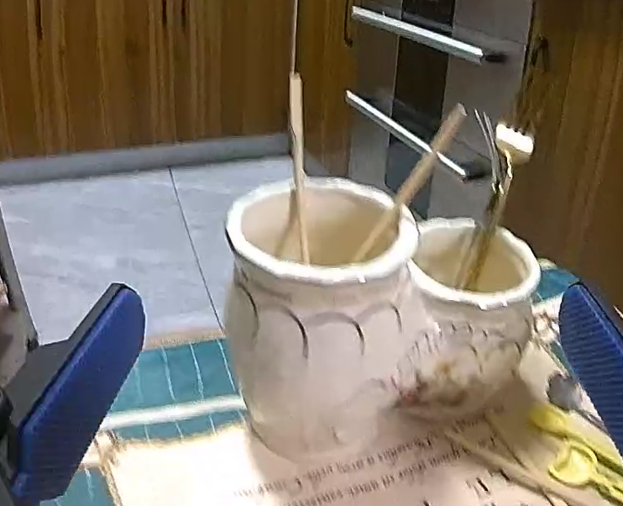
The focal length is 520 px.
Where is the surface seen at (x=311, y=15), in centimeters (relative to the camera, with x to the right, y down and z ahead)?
(-0.5, -71.0, 144.0)

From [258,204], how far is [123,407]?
0.152 m

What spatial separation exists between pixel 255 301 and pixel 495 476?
16.9 centimetres

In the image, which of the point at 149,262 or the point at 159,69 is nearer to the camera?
the point at 149,262

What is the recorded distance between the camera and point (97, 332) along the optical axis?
0.097 metres

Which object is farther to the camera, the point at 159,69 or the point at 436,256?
the point at 159,69

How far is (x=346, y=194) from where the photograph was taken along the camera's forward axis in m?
0.257

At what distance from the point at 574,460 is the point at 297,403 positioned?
16.6 centimetres

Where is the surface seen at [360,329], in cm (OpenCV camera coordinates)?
(2.0, 3.2, 21.4)

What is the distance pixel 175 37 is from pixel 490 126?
1.098 metres

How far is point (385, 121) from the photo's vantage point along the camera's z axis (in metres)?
1.054

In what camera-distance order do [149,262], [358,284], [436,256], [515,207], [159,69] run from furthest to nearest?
1. [159,69]
2. [149,262]
3. [515,207]
4. [436,256]
5. [358,284]

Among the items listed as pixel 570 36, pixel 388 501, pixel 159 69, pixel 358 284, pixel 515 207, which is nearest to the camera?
pixel 358 284

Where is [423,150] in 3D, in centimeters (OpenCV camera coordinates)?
(21.3, -19.3, 94.9)

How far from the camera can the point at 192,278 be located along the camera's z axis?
1.247 metres

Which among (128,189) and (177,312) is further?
(128,189)

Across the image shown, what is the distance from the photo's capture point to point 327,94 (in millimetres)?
1445

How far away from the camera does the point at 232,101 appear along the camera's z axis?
165.9cm

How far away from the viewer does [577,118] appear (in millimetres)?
631

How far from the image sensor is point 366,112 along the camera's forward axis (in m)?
1.126

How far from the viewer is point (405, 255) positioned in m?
0.210

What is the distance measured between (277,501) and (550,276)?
298mm

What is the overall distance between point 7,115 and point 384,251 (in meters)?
1.592
